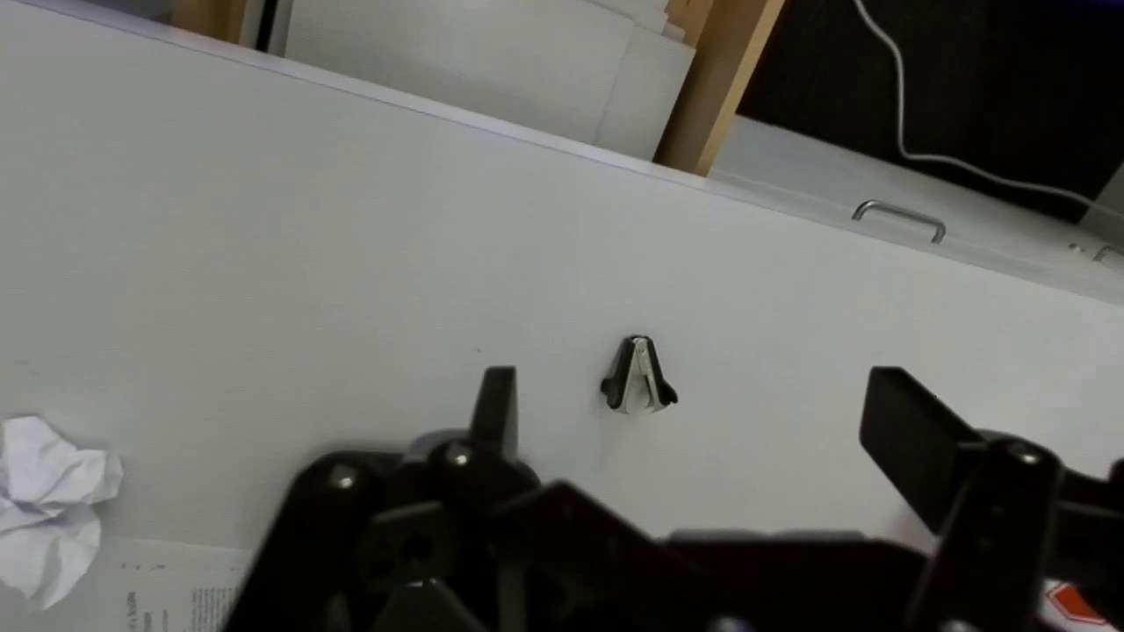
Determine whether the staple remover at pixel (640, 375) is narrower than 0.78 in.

No.

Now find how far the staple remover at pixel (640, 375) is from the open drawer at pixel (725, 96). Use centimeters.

About 19.6 cm.

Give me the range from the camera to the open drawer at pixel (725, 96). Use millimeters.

About 425 mm.

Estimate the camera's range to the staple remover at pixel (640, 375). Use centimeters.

About 45.6 cm.

